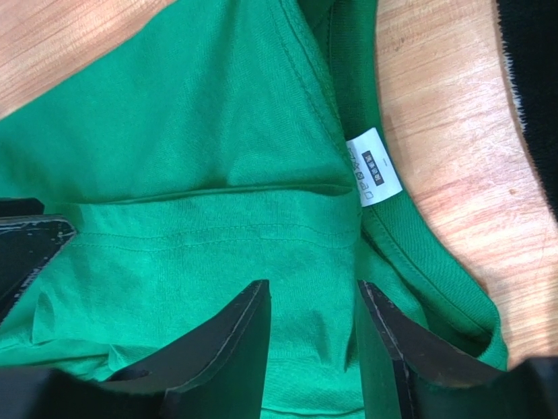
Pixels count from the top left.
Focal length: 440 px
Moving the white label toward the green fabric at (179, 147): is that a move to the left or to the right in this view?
left

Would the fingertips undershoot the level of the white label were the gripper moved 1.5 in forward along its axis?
yes

